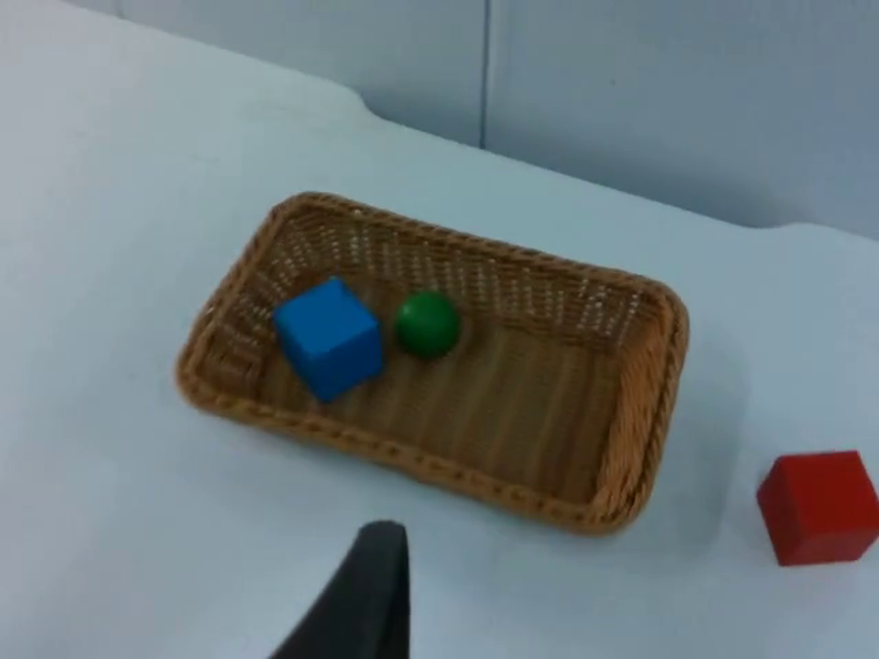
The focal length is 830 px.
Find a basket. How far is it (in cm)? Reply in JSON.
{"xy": [411, 460], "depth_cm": 46.2}
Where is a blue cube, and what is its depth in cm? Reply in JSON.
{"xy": [330, 338], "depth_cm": 51.0}
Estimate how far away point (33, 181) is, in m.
0.694
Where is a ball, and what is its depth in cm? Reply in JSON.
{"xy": [429, 323], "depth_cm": 54.4}
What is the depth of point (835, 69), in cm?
57.0
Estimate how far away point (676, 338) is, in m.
0.512
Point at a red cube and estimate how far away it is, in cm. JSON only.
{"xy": [822, 508], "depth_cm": 46.2}
